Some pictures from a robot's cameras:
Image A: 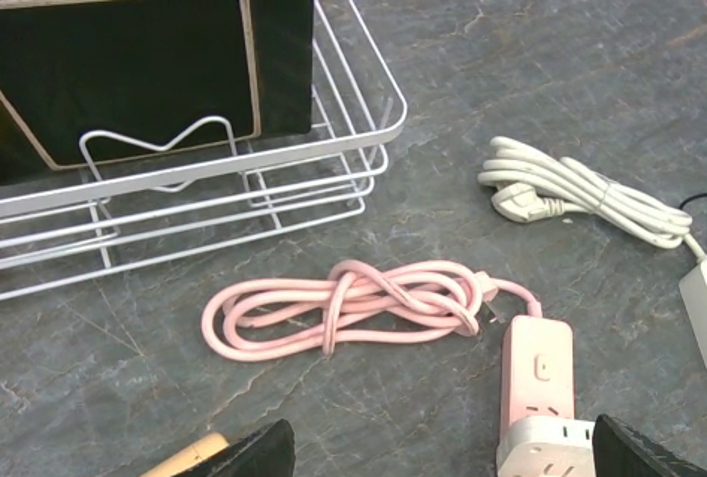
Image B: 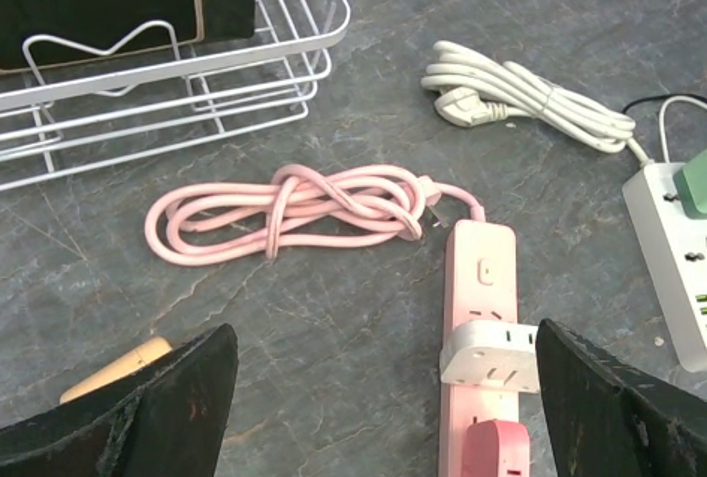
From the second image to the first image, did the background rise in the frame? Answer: No
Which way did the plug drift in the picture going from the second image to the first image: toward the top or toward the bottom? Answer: Toward the bottom
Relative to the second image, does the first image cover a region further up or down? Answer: Up
